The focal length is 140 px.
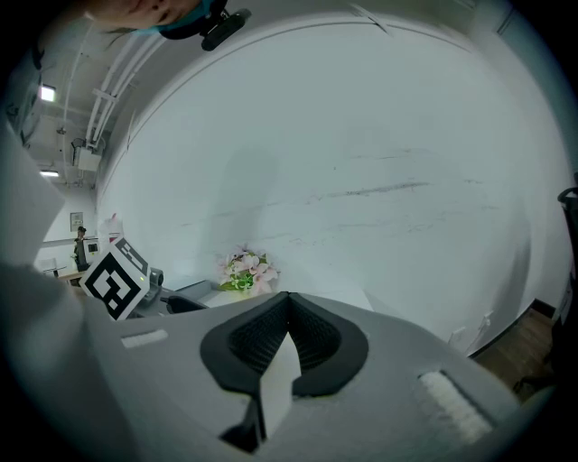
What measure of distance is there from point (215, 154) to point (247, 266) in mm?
463

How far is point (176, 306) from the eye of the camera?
171mm

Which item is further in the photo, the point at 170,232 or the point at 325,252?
the point at 170,232

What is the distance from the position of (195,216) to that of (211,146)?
30.5cm

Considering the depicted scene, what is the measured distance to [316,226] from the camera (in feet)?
1.319

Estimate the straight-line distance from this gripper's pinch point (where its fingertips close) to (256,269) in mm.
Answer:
254

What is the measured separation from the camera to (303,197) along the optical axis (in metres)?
0.406

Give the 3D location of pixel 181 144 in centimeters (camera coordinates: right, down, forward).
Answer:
(-55.3, -42.8, 53.4)

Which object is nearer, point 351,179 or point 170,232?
point 351,179

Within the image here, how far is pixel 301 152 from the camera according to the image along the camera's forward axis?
397mm

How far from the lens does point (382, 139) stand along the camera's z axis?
13.00 inches

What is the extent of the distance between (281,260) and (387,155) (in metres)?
0.469

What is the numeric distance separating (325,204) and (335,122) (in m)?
0.274

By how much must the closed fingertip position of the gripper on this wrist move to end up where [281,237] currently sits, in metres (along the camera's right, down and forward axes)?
(-0.018, -0.020, 0.326)

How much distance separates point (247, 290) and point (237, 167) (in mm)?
412

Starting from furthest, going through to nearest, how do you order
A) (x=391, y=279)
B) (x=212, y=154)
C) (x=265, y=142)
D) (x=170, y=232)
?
(x=170, y=232), (x=212, y=154), (x=265, y=142), (x=391, y=279)

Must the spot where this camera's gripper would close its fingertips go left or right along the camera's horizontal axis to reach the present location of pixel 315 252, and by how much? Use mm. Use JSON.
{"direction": "right", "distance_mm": 87}

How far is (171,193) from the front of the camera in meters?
0.567

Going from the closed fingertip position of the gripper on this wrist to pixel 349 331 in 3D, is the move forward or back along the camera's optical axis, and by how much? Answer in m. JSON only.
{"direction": "back", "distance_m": 0.052}

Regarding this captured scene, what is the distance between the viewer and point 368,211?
361 millimetres

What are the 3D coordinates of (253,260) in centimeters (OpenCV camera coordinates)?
(-9.7, 8.9, 35.6)

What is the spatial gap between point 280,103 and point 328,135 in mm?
231

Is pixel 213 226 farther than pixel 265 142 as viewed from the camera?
Yes

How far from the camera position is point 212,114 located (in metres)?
0.477

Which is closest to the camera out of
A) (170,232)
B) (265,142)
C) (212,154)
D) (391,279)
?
(391,279)

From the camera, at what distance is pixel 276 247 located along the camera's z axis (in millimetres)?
438

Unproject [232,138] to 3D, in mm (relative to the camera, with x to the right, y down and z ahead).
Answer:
(-220, -347, 456)
